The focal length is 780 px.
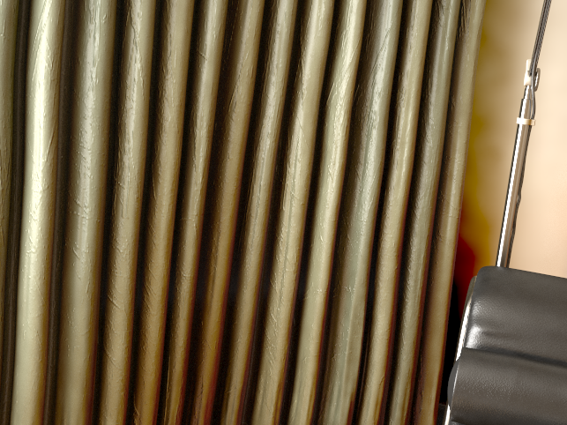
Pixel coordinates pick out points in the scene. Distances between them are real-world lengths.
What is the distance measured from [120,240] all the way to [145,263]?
0.11 meters

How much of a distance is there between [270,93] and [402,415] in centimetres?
102

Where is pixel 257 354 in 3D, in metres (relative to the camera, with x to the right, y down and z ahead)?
(-0.07, 0.40, 2.22)

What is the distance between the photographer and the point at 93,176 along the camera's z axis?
1741 mm

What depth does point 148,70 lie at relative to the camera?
5.76ft

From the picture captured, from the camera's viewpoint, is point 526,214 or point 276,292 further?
point 526,214

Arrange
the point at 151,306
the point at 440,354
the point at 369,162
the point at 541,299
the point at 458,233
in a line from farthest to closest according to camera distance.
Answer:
the point at 458,233
the point at 440,354
the point at 369,162
the point at 151,306
the point at 541,299

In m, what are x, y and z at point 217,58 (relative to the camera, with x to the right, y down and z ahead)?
(-0.16, -0.37, 1.84)

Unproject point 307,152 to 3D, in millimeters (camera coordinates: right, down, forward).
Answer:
(63, -159, 2040)

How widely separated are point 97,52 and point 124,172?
0.28 metres

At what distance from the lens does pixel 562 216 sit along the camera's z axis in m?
2.37

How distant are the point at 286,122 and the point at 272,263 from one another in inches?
15.3

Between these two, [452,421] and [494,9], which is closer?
[452,421]

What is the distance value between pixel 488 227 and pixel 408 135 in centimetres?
52

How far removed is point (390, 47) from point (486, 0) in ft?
1.65

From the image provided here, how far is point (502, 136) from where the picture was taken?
2.38 meters

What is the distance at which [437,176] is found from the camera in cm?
218

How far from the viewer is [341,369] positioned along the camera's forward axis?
221cm

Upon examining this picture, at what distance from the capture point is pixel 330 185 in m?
2.08

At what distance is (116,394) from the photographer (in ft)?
6.21

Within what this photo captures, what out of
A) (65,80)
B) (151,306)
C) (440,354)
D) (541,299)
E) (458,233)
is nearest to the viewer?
(541,299)

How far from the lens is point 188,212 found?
192 cm

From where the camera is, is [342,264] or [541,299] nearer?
[541,299]
